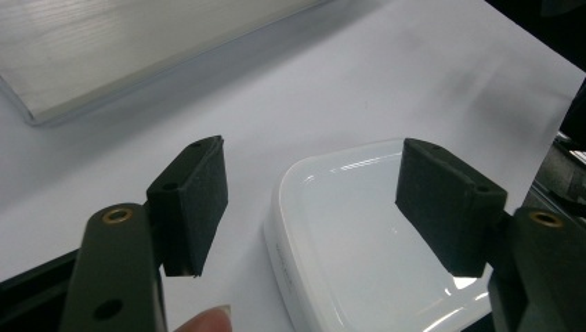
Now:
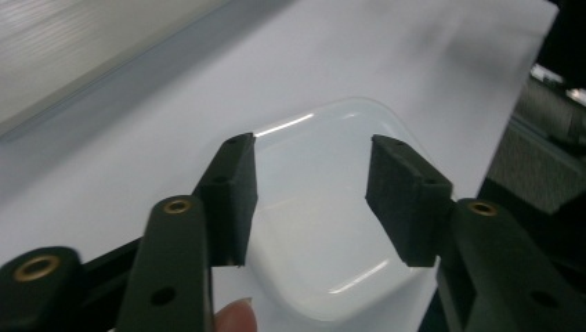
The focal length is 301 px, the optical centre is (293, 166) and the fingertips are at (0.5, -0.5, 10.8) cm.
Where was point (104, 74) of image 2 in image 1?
[152, 74]
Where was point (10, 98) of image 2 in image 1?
[62, 85]
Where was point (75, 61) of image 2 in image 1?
[127, 58]
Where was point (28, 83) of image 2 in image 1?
[81, 73]
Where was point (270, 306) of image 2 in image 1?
[282, 326]
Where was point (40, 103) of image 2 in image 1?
[90, 94]
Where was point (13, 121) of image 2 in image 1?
[61, 108]
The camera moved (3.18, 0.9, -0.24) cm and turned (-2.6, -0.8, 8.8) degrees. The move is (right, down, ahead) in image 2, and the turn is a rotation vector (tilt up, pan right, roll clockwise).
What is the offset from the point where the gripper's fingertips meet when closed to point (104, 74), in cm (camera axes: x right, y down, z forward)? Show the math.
In image 1: (152, 74)
Lens distortion: small
Corrected for the turn = (152, 74) rotated by (2.6, 0.8, -8.8) degrees = (142, 82)
Shift in x = 142 - 104 = 38 px
Pixels from centre = 142 - 293 = -151 px
Depth = (focal length * move right - pixels from centre * move ahead) / shift = (301 * 3.18 - (-151) * (-0.24)) / 38 = (957.18 - 36.24) / 38 = 920.94 / 38 = 24.2 cm
Right of the camera = (x - centre x) * depth / focal length = (104 - 293) * 24.2 / 301 = -15.2 cm
Down from the camera = (y - centre y) * depth / focal length = (74 - 166) * 24.2 / 301 = -7.4 cm
From the fingertips = (right, down, depth) - fingertips = (-15.2, -7.4, 24.2) - (0.5, -0.5, 10.8) = (-15.7, -6.9, 13.4) cm
Between the fingers? no
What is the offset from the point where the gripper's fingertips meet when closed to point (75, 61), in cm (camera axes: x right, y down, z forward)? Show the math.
In image 1: (127, 58)
Lens distortion: small
Corrected for the turn = (127, 58) rotated by (2.6, 0.8, -8.8) degrees = (114, 70)
Shift in x = 114 - 75 = 39 px
Pixels from centre = 114 - 293 = -179 px
Depth = (focal length * move right - pixels from centre * move ahead) / shift = (301 * 3.18 - (-179) * (-0.24)) / 39 = (957.18 - 42.96) / 39 = 914.22 / 39 = 23.4 cm
Right of the camera: about -17.1 cm
Down from the camera: about -8.2 cm
From the fingertips = (right, down, depth) - fingertips = (-17.1, -8.2, 23.4) - (0.5, -0.5, 10.8) = (-17.6, -7.7, 12.6) cm
Between the fingers? no
